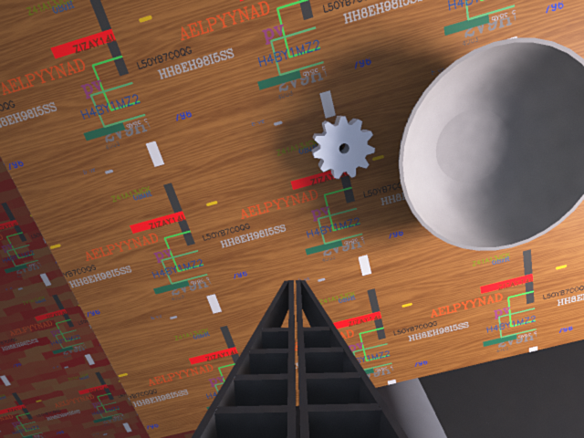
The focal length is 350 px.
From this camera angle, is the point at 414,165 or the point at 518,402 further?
the point at 518,402

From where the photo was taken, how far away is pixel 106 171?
326mm

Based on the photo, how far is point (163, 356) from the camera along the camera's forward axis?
1.280ft

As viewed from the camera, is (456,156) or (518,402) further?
(518,402)

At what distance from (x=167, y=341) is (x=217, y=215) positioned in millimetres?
157

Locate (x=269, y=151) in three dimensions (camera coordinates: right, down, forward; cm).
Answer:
(-2.0, -6.2, 32.3)

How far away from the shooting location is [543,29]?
29.6 centimetres

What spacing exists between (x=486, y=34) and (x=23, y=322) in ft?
5.458

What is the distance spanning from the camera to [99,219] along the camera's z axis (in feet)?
1.115

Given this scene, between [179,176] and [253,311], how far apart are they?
0.522 feet

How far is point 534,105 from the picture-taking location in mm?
301

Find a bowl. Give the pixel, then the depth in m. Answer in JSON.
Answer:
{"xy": [497, 145], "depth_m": 0.321}

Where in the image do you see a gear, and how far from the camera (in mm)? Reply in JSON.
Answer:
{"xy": [349, 152], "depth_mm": 302}

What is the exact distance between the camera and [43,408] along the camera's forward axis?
1461 mm

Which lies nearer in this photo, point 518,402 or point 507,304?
point 507,304

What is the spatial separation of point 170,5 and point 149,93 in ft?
0.236

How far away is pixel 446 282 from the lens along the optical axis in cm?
36.9

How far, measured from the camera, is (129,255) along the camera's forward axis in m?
0.352

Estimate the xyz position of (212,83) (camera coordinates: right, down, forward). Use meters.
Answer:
(-0.069, -0.117, 0.304)
